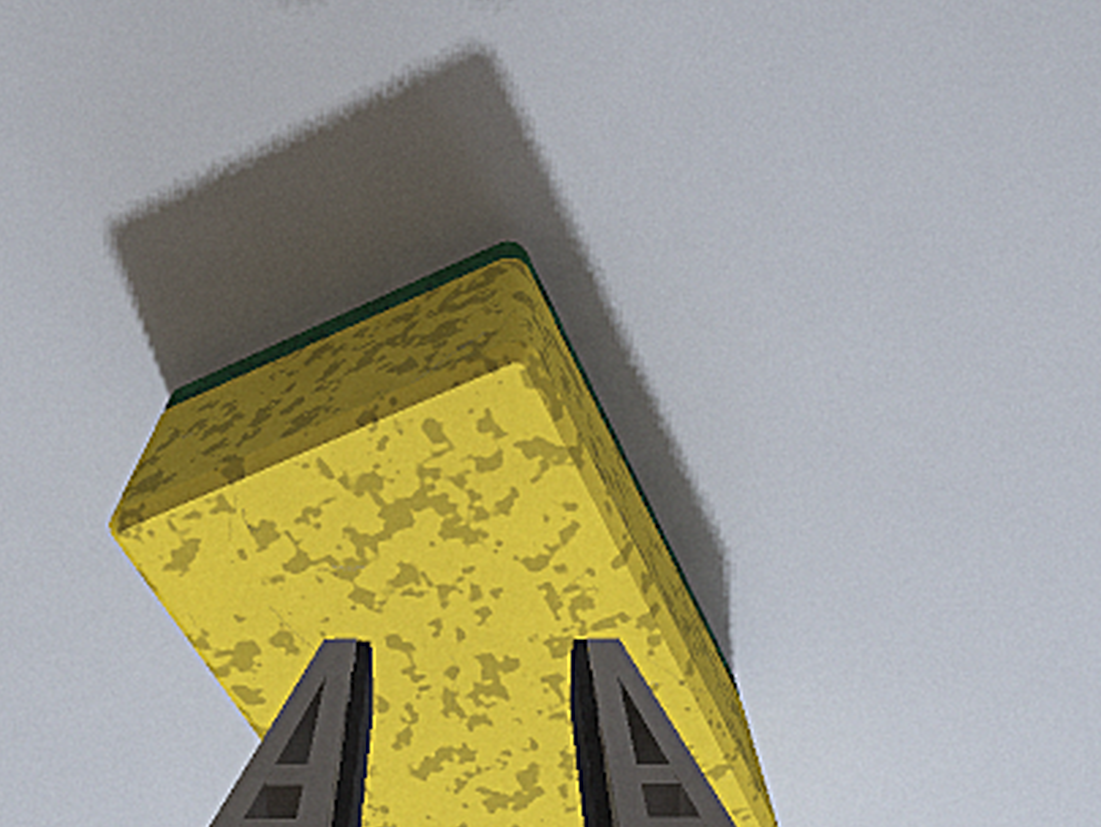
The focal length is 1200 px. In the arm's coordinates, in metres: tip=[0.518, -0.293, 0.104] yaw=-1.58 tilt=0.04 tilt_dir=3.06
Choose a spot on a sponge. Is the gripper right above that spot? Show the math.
Sponge: pixel (441, 553)
Where the gripper would land: (471, 480)
Offset right in the picture ≈ -0.004 m
Offset up in the picture ≈ -0.012 m
Picture right, in the arm's axes = (cos(yaw), sin(yaw)) = (cos(-1.58), sin(-1.58)) = (-0.009, -1.000)
Picture up, in the arm's axes = (-sin(yaw), cos(yaw)) = (1.000, -0.009)
Move = offset right * picture right + offset up * picture up = -0.004 * (-0.009, -1.000) + (-0.012) * (1.000, -0.009) = (-0.012, 0.004) m
Target = tip + move = (0.518, -0.293) + (-0.012, 0.004) = (0.506, -0.289) m
Distance to move = sqrt((-0.012)^2 + 0.004^2) = 0.013 m
Lined up (within 0.02 m)? 0.013 < 0.02, so yes
